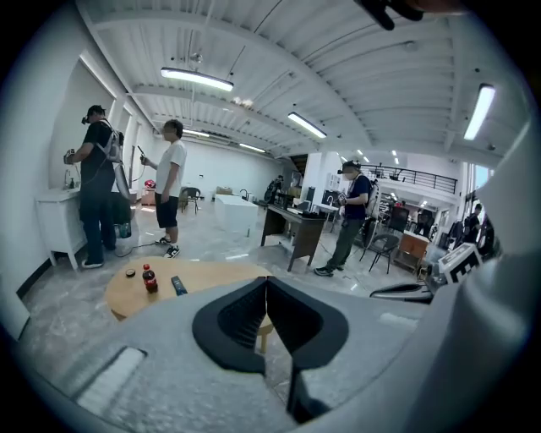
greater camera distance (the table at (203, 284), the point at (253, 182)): The point at (253, 182)
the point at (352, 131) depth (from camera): 258 centimetres
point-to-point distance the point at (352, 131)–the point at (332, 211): 252 centimetres
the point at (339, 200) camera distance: 147 centimetres
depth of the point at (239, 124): 370 centimetres
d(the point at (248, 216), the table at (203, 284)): 216 centimetres
